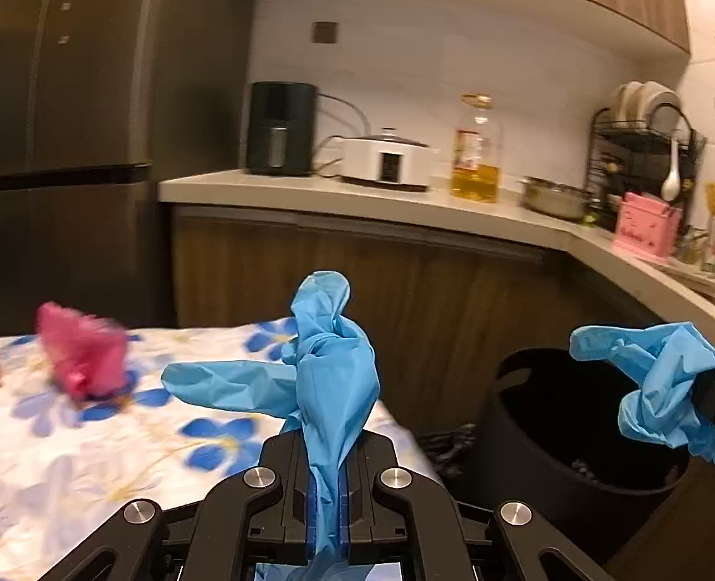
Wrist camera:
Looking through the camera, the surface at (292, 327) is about 0.541 m away.
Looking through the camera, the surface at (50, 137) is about 0.666 m away.
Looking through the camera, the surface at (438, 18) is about 1.133 m away.
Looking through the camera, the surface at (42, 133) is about 0.662 m away.
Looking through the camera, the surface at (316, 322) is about 0.136 m away.
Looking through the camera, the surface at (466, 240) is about 0.851 m away.
